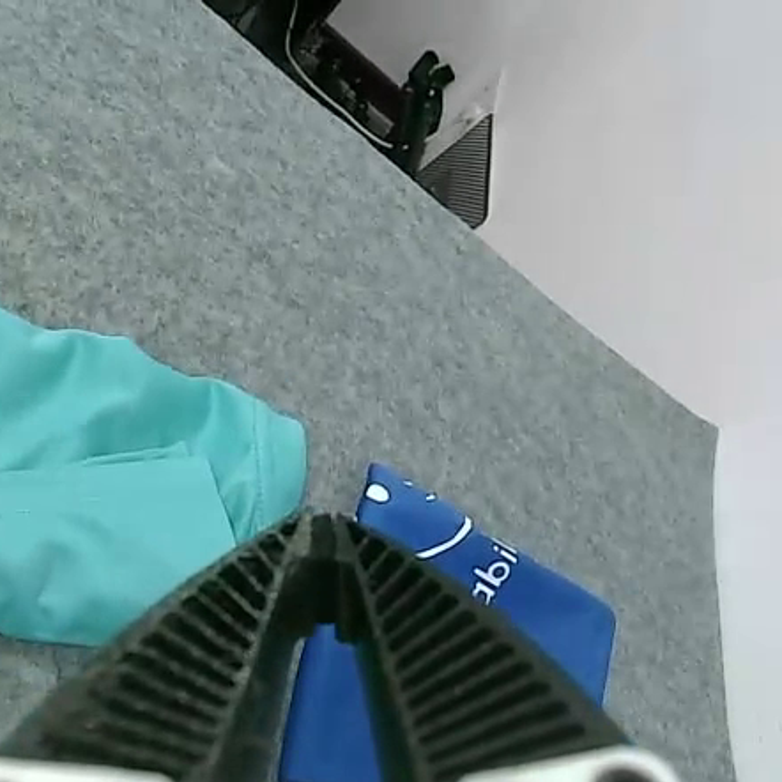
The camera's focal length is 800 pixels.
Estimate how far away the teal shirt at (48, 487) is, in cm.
33.0
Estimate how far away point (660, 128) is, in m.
1.061
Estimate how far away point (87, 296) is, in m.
0.365
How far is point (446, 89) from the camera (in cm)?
175.0
